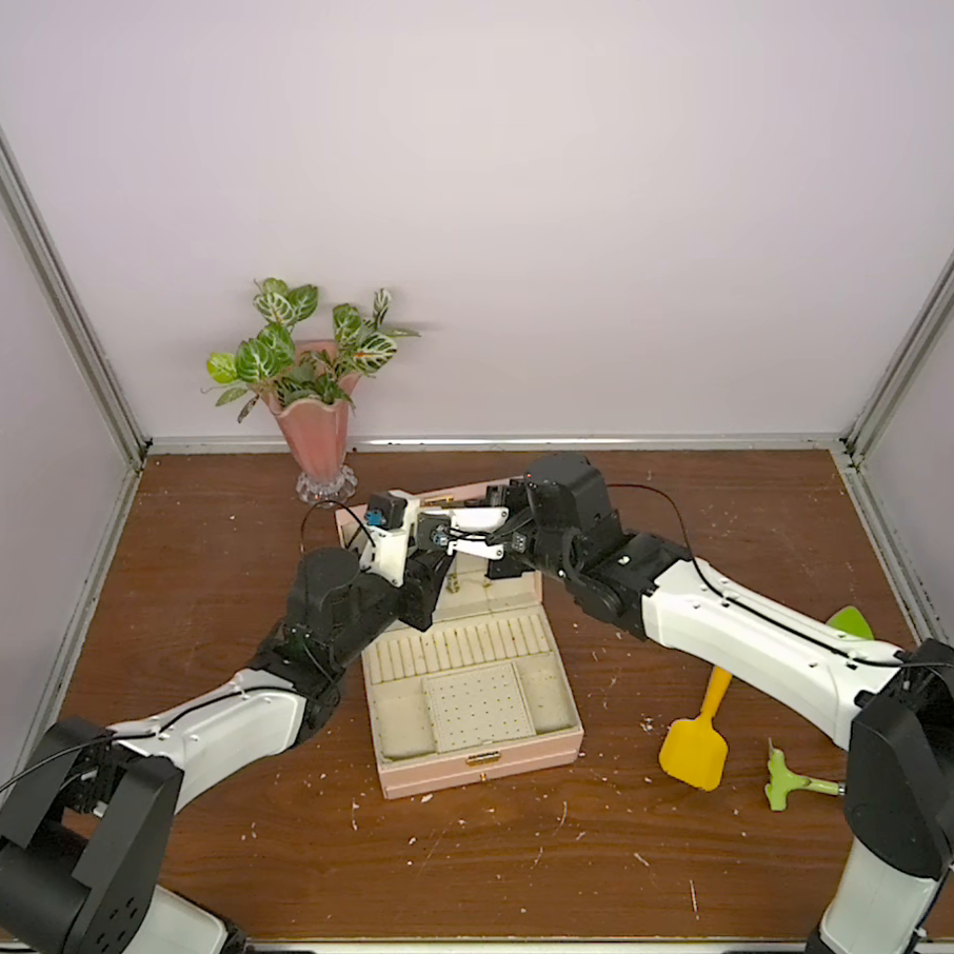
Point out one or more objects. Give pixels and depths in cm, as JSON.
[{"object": "potted plant pink vase", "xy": [309, 385], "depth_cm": 103.4}]
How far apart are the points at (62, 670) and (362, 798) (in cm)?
47.3
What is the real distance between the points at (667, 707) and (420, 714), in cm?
31.0
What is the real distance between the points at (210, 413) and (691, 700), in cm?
69.5
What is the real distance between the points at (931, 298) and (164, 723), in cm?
108.7
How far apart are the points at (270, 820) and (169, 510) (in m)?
0.52
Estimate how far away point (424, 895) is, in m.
0.81
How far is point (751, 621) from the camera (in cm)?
55.2
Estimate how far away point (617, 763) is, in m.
0.90
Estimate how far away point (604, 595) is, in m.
0.63
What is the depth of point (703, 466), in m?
1.21
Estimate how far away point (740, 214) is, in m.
1.00
